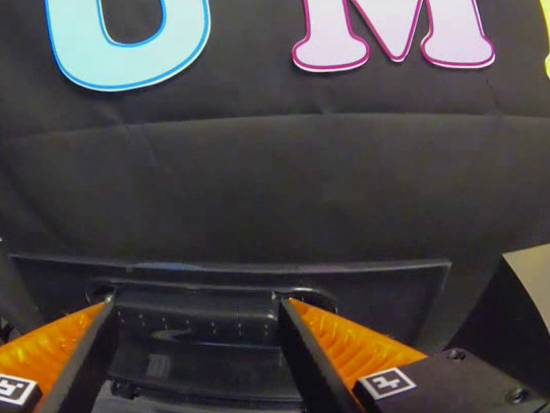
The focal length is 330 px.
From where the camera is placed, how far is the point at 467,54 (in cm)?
42.5

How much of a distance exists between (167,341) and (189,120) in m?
0.367

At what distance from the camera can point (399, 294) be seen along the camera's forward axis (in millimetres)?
220

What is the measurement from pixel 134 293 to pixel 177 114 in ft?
1.140

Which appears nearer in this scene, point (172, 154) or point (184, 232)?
point (172, 154)

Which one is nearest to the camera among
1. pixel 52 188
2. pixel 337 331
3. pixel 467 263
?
pixel 337 331

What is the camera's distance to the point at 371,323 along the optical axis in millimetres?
234

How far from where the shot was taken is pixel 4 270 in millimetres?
643

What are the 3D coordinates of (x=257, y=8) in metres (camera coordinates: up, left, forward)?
(0.319, 0.009, 0.397)

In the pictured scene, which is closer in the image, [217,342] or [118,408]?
[217,342]

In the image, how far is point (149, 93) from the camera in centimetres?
44.9

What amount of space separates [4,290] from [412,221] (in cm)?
100.0

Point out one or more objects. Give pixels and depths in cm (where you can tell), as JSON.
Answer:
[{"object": "lid", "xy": [230, 291], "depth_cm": 21.5}, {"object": "washing machine", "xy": [200, 403]}]

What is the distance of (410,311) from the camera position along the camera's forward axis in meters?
0.229

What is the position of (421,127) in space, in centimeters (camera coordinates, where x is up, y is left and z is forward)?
(13.4, -24.1, 48.7)

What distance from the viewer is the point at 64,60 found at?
0.408 m

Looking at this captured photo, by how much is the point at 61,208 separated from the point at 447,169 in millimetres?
709

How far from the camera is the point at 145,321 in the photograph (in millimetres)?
213
